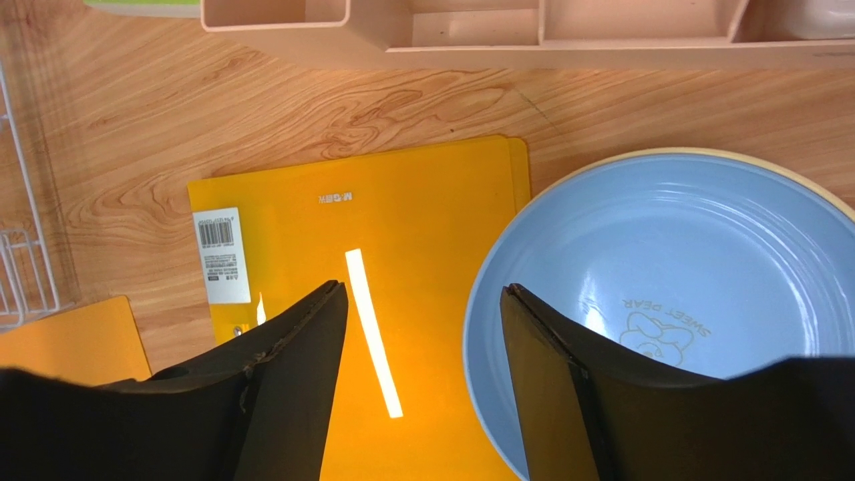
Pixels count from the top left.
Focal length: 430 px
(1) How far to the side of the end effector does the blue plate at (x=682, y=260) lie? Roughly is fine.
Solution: right: 14 centimeters
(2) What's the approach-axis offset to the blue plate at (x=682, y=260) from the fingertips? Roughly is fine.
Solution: 5 centimeters
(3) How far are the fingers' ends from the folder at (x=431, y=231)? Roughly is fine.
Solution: 13 centimeters
